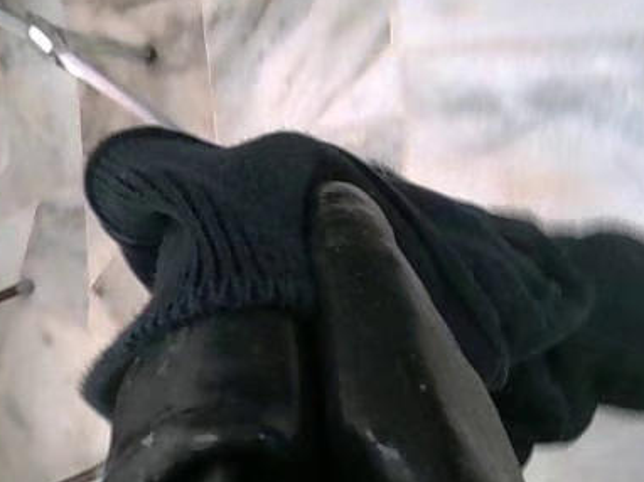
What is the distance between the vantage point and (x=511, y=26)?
88.5cm

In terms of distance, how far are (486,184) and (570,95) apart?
13.5cm

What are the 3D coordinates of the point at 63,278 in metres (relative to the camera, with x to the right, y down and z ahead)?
(-0.477, 0.069, 1.219)

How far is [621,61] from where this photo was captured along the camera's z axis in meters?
0.816

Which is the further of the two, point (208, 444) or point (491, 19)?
point (491, 19)

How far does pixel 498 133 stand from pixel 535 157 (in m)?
0.055

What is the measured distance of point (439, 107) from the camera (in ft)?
2.995

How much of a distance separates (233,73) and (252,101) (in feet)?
0.217

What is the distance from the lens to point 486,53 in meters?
0.894

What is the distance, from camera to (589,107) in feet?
2.703

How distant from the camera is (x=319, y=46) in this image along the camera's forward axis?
1021mm

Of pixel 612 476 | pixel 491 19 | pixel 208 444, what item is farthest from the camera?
pixel 491 19

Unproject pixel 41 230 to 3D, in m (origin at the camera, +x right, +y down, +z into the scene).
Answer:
(-0.540, -0.022, 1.275)

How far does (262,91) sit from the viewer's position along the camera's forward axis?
3.472 ft

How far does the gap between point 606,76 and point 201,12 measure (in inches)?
25.52

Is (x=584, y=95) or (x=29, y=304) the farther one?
(x=29, y=304)

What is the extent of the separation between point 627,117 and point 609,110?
0.070 feet

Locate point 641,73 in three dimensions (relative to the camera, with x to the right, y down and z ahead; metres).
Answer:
(0.349, -0.183, 0.803)

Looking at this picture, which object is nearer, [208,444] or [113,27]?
[208,444]

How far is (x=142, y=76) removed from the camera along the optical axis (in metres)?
1.199

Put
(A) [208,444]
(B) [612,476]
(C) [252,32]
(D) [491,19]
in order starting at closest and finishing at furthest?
(A) [208,444], (B) [612,476], (D) [491,19], (C) [252,32]

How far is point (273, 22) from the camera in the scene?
107.0cm

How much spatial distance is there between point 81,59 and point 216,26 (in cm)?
33.0
